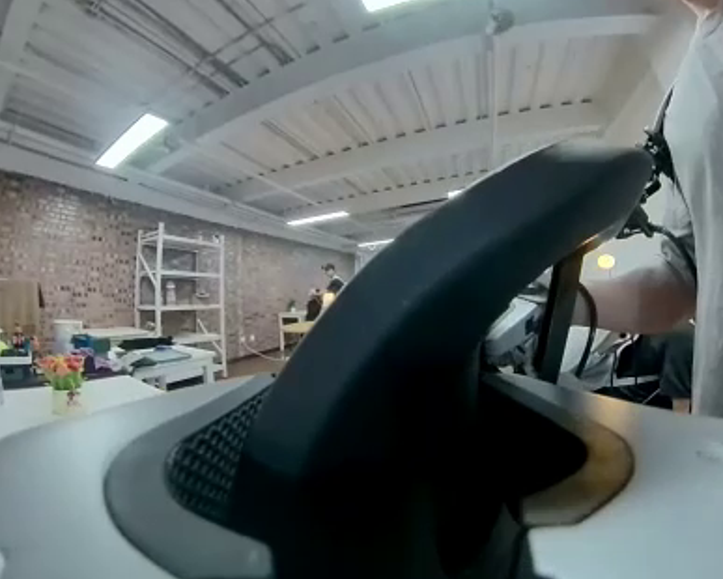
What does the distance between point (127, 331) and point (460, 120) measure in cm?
468.4

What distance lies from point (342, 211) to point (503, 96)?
10.175 ft

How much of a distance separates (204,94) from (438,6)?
2172mm

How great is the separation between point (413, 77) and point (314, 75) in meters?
0.967

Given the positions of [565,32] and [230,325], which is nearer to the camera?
[565,32]

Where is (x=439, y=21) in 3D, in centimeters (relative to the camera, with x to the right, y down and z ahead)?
(50.6, -174.8, 131.6)

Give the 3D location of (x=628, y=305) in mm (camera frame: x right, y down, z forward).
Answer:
(394, 38, 324)

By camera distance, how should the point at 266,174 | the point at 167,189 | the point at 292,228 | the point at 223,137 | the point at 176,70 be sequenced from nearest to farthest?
the point at 176,70, the point at 223,137, the point at 167,189, the point at 266,174, the point at 292,228

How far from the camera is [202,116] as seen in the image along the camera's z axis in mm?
2315

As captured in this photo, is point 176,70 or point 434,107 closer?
point 176,70

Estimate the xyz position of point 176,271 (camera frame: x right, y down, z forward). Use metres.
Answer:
(-2.322, -0.167, 3.222)

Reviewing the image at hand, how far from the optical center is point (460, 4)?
1.234 meters

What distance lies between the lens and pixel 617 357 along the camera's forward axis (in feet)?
2.598

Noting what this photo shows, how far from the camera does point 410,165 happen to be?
3.973 metres

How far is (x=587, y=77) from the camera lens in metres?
1.821

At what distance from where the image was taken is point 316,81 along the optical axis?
174.7 centimetres

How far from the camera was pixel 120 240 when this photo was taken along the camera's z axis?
9.792 feet

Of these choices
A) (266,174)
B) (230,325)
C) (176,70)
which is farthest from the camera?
(230,325)

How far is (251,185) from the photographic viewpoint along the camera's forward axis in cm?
420.2

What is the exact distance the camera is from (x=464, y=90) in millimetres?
2260

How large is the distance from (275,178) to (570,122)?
4.049 m

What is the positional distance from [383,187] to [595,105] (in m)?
3.533
